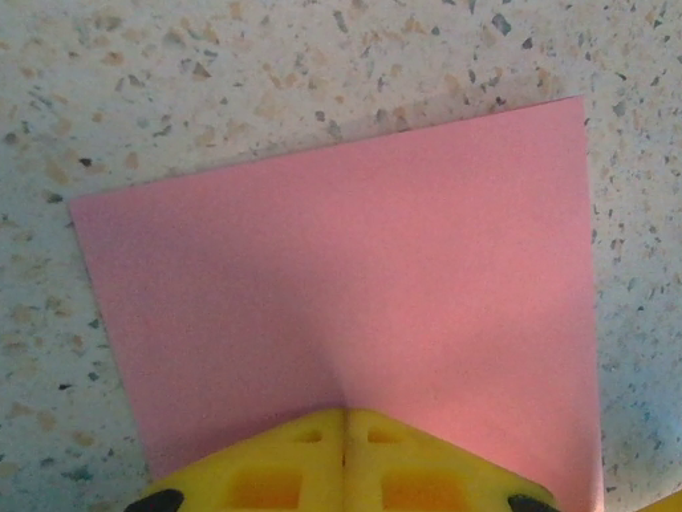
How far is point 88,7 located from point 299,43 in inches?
1.20

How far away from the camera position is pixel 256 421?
0.086 m

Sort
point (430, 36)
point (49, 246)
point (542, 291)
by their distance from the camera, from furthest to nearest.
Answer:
point (542, 291) > point (430, 36) > point (49, 246)

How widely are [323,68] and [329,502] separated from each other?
0.064 meters

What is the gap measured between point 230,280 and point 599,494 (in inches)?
4.56

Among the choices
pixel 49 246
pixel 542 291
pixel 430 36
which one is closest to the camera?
pixel 49 246

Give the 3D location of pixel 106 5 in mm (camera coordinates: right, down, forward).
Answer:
(-32, -34, 68)

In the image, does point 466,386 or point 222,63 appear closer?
point 222,63

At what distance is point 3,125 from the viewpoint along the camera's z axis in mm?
65

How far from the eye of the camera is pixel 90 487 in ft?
0.247

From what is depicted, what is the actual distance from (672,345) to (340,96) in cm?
11.8

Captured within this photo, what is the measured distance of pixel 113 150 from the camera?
71 millimetres

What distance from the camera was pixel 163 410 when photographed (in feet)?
0.257

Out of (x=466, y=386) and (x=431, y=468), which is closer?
(x=431, y=468)

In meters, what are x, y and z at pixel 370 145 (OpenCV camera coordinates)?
(0.005, -0.019, 0.088)

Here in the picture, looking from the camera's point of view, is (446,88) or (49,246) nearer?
(49,246)

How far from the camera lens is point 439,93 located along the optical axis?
95 mm

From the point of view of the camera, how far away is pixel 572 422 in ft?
0.409

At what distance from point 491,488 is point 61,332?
0.061 meters

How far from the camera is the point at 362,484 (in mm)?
66

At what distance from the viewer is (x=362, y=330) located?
92 mm

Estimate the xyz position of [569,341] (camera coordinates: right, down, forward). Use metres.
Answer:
(0.053, 0.020, 0.120)

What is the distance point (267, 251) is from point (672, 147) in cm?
11.1
